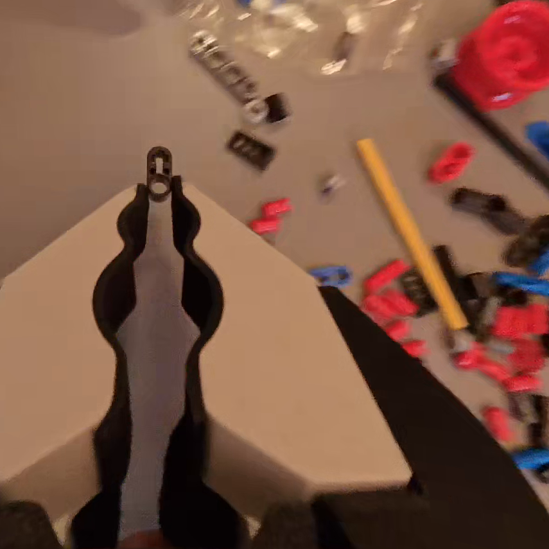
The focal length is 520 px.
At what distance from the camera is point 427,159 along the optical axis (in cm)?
20.0

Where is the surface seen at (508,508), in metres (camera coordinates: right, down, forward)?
(0.025, 0.027, 0.071)

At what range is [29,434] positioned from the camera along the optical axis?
0.06m

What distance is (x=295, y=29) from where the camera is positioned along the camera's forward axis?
7.49 inches

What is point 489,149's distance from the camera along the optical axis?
206 millimetres

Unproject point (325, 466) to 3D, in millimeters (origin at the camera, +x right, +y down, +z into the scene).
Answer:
(5, 24, 70)

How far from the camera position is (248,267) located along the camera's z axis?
0.10 m

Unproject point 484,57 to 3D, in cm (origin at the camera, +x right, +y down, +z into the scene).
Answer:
(6.4, -7.2, 18.6)

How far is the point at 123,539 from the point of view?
0.17 metres

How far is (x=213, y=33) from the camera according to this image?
0.18 m

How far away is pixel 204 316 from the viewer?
0.11 meters

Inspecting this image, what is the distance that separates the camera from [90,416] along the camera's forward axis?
68 mm
